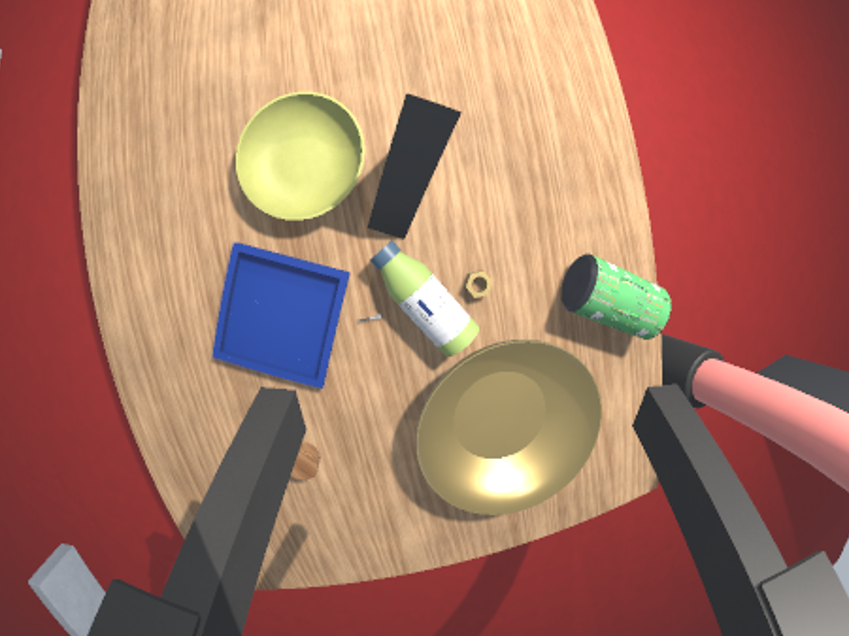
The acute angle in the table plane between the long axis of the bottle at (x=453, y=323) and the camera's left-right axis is 49 deg.
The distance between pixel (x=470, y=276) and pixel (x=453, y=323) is 0.06 m.
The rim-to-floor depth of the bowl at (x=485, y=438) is 0.05 m.
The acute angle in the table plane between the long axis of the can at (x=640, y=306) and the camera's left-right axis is 20 deg.
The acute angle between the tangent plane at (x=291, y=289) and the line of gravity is 90 deg.
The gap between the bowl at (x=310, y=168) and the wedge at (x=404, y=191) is 0.02 m.
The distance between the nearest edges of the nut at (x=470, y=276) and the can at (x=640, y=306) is 0.08 m.
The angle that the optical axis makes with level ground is 78 deg.
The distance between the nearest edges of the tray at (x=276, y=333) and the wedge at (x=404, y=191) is 0.05 m.
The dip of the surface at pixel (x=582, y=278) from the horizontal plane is 89 deg.
